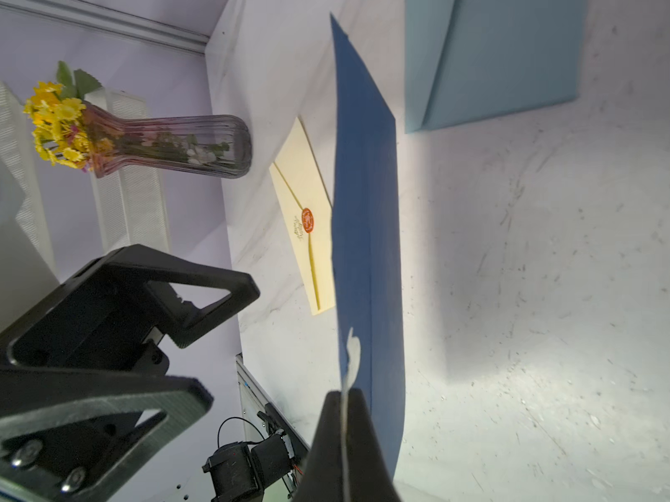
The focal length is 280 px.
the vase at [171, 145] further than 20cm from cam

Yes.

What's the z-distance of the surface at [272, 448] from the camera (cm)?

Roughly 51.1cm.

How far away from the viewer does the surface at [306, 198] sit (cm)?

Roughly 36.5cm.

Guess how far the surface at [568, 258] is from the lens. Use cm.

Roughly 15.5cm.

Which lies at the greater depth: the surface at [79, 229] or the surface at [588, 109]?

The surface at [79, 229].

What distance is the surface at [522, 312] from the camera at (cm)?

Roughly 17.9cm.

